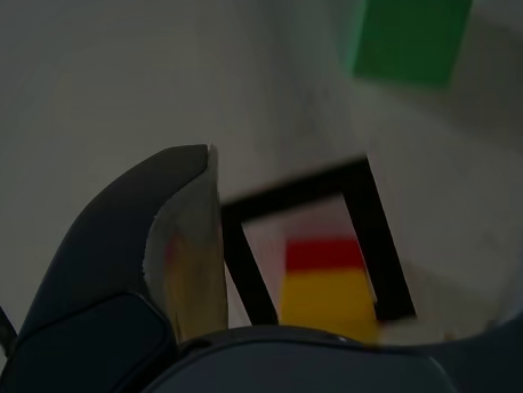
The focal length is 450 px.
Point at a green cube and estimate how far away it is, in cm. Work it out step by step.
Location: (411, 29)
Edge pixels: (358, 24), (460, 44)
Size in the image = √((460 − 358)² + (44 − 24)²) = 104 px
Real size ≈ 4.1 cm
Distance = focal length × real size / size in the image = 450 × 4.1 / 104 = 17.7 cm
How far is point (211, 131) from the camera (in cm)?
25.0
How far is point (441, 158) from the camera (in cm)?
23.4
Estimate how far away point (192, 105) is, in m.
0.247
